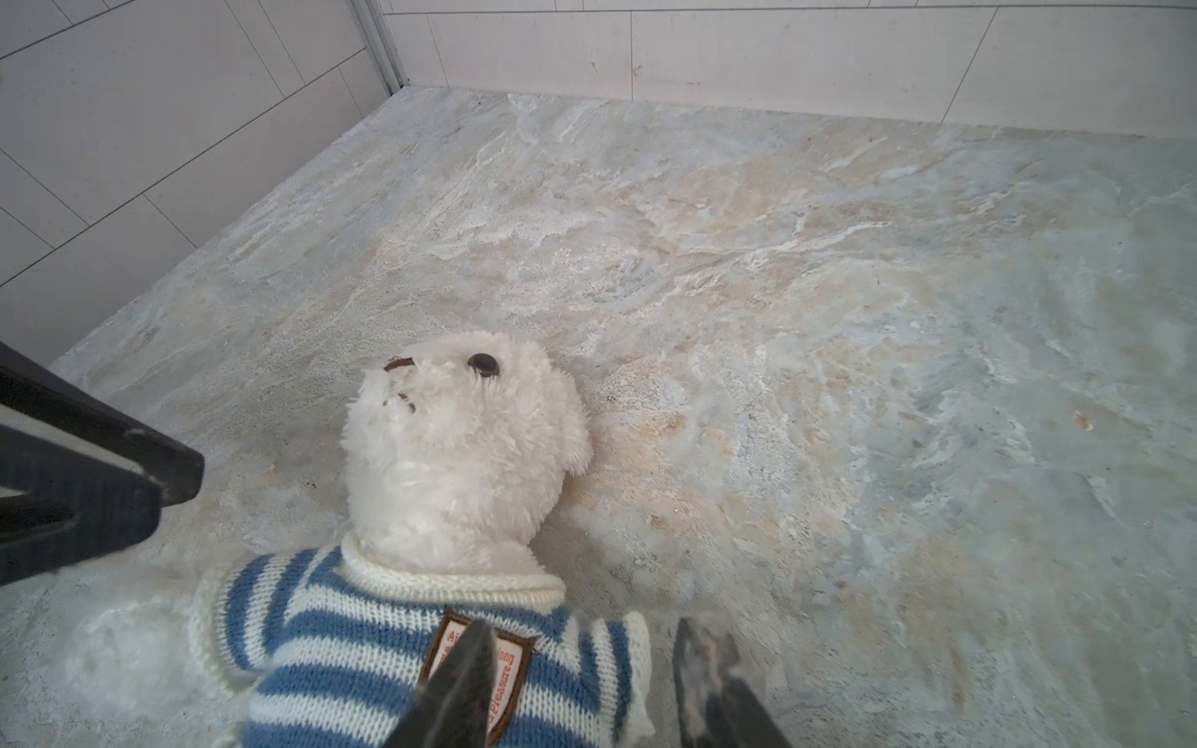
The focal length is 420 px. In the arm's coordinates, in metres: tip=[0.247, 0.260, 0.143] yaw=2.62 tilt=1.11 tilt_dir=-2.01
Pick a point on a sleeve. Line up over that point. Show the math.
Sleeve: at (622, 653)
Going straight down, the gripper lands at: (605, 677)
Error right in the picture ~ 0.006 m
Error up in the picture ~ 0.007 m
Picture right, in the arm's axes = (cos(yaw), sin(yaw)) = (cos(2.62), sin(2.62)) = (-0.867, 0.498)
Picture up, in the arm's axes = (-sin(yaw), cos(yaw)) = (-0.498, -0.867)
Move = error right * picture right + error up * picture up = 0.006 * (-0.867, 0.498) + 0.007 * (-0.498, -0.867) = (-0.009, -0.003) m
Goal = tip + move = (0.247, 0.260) + (-0.009, -0.003) = (0.238, 0.257) m
Length of the move = sqrt((-0.009)**2 + (-0.003)**2) = 0.009 m
Lined up already (within 0.02 m)? 0.009 < 0.02, so yes
